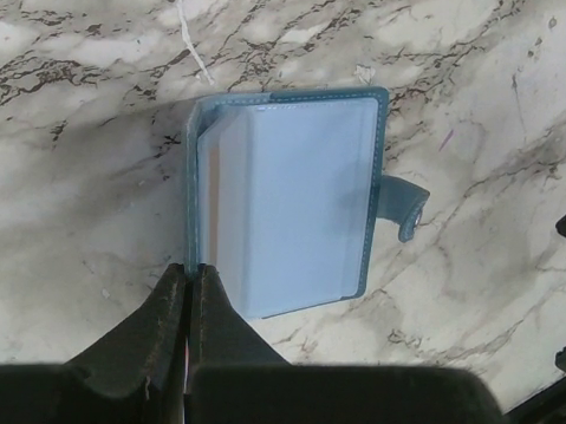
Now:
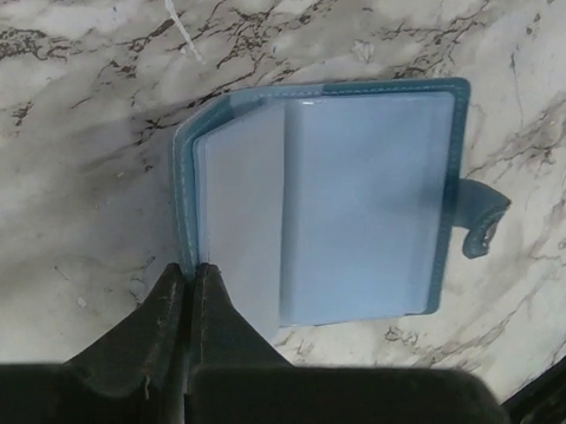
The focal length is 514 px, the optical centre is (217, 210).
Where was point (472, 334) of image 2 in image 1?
[477, 341]
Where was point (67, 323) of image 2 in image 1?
[93, 311]
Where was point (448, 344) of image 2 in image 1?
[452, 349]
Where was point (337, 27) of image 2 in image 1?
[339, 54]
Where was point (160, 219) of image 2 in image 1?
[175, 222]
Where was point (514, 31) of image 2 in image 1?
[515, 54]
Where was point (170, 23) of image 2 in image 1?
[187, 52]
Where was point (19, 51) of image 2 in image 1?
[57, 78]
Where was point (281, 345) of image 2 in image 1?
[284, 342]
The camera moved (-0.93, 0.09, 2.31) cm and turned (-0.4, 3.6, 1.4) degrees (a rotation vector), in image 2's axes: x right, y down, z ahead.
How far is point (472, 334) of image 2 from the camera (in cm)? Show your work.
Same point in image 1: (477, 341)
Lens distortion: small
Without the rotation = (477, 341) rotated by (0.4, -3.6, -1.4) degrees = (440, 328)
Shift in x = 440 - 472 = -32 px
Pixels from centre = 440 - 217 = 223 px
Depth = (focal length · move right - pixels from centre · move ahead) / shift = (514 · (-0.93) - 223 · 2.31) / (-32) = (-478.02 - 515.13) / (-32) = -993.15 / (-32) = 31.0 cm
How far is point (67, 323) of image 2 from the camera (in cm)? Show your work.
Same point in image 1: (93, 311)
Lens distortion: small
Without the rotation = (93, 311) rotated by (0.4, -3.6, -1.4) degrees = (61, 312)
Shift in y = 312 - 323 = -11 px
Pixels from centre = 312 - 210 = 102 px
Depth = (focal length · move down - pixels from centre · move ahead) / shift = (514 · 0.09 - 102 · 2.31) / (-11) = (46.26 - 235.62) / (-11) = -189.36 / (-11) = 17.2 cm
